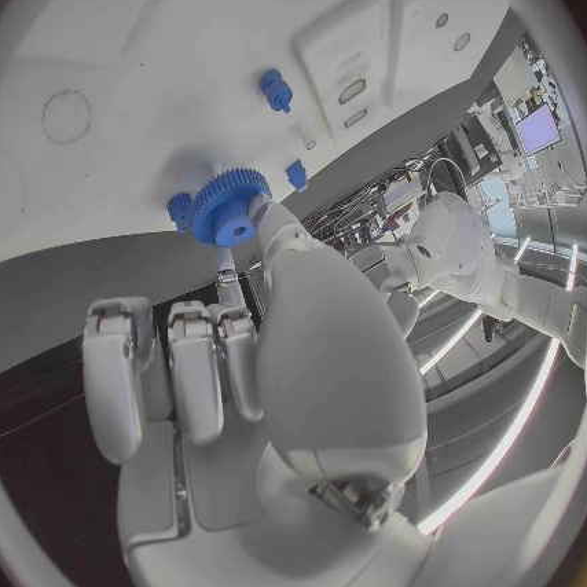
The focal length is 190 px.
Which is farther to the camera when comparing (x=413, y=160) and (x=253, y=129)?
(x=413, y=160)

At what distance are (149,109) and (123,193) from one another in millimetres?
53

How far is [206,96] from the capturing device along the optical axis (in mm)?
66

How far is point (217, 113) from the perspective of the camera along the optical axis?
7.9cm

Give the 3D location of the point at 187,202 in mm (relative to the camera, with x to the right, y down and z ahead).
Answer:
(-82, -57, 122)

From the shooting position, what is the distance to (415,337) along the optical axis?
4.08 meters

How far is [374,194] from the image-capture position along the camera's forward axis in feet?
1.78

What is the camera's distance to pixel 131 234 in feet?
0.39

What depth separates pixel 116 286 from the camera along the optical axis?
0.17 metres

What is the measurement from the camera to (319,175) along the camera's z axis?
0.25 metres

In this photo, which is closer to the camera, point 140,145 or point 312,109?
point 140,145

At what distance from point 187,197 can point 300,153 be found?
11.4 centimetres

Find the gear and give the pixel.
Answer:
(228, 208)

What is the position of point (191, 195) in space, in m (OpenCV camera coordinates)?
(-0.084, -0.065, 0.130)

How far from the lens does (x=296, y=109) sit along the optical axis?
10.8cm

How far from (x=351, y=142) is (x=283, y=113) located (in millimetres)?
123

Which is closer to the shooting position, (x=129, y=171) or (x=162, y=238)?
(x=129, y=171)

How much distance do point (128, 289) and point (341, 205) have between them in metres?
0.52
